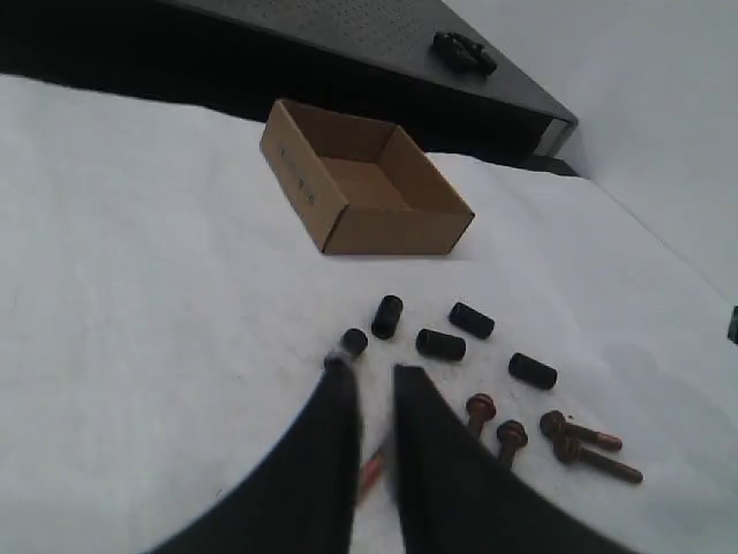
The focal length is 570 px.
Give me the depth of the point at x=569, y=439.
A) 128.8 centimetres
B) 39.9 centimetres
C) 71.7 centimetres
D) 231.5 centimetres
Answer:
B) 39.9 centimetres
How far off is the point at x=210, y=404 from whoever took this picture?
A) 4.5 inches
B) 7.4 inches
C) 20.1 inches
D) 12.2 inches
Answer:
D) 12.2 inches
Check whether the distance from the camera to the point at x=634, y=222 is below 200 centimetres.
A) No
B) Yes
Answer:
B) Yes
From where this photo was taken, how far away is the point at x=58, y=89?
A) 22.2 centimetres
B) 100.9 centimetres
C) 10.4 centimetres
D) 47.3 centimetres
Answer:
D) 47.3 centimetres
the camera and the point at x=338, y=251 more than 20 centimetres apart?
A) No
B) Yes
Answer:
B) Yes
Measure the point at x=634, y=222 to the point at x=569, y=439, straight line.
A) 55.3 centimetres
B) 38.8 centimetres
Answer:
A) 55.3 centimetres
